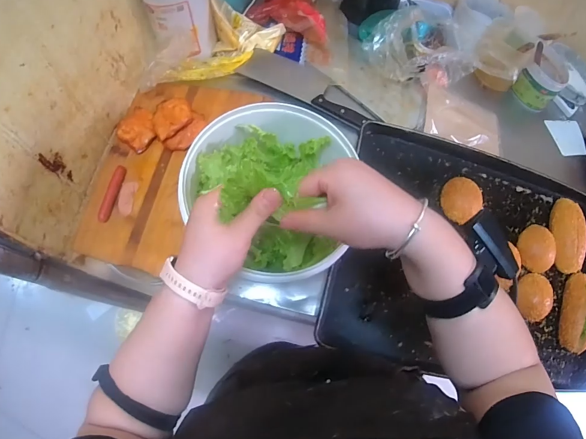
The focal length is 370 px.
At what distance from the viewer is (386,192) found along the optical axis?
0.953 ft

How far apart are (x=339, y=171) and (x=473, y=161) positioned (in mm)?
475

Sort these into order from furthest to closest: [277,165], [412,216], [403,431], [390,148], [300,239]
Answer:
1. [390,148]
2. [277,165]
3. [300,239]
4. [412,216]
5. [403,431]

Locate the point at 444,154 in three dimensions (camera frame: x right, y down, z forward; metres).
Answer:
(0.289, -0.120, 0.649)

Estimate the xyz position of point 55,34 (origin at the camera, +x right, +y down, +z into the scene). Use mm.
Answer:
(-334, -273, 402)

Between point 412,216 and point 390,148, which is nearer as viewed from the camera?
point 412,216

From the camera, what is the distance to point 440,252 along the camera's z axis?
28.5 cm

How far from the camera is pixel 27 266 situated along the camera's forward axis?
0.463 metres

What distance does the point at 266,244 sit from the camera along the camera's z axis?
0.475 metres

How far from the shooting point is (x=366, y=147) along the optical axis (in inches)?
24.63

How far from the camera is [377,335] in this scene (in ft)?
1.805

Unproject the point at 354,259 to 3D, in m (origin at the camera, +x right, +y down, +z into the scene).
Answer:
(0.099, 0.064, 0.586)

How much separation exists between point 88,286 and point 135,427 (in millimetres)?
452

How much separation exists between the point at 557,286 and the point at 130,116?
0.895 meters

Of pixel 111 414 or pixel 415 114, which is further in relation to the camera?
pixel 415 114

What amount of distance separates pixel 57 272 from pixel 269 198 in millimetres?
477

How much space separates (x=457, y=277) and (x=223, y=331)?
1.104m

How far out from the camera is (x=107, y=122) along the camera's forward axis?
0.601m

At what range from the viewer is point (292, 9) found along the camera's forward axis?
0.644 meters

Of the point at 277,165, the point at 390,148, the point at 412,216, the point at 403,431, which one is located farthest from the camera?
the point at 390,148

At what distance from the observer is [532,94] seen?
0.667 m

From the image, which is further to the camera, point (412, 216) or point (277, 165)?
point (277, 165)

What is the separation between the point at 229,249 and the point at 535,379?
1.006 ft
